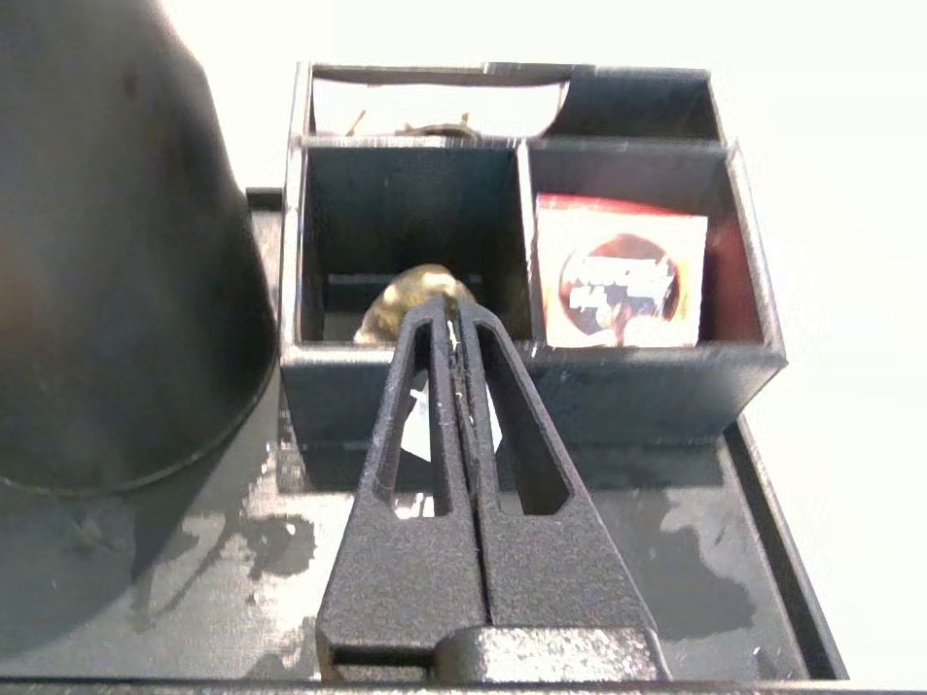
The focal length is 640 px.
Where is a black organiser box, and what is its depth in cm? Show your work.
Position in the image: (401, 200)
Endpoints: (283, 254), (762, 254)
Size in the image = 762 - 283 = 479 px
Physical size ~ 16.4 cm
Distance = focal length * physical size / size in the image = 640 * 16.4 / 479 = 21.9 cm
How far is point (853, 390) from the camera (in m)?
0.274
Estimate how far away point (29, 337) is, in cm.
16.1
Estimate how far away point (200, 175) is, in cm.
17.6
